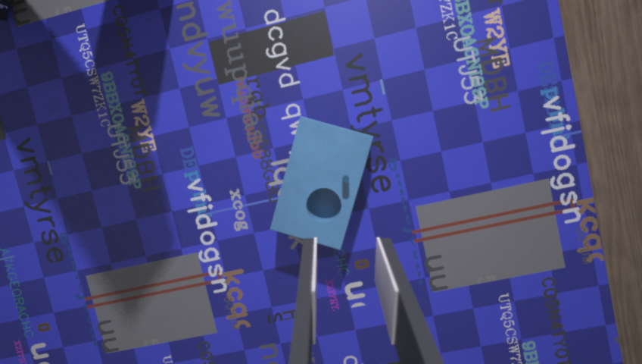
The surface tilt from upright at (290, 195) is 90 degrees.
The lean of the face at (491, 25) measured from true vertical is 90 degrees.
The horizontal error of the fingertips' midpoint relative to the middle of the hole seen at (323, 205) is 2cm.
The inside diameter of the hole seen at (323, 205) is 3cm.
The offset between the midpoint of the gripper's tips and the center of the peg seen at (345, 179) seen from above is 3cm.
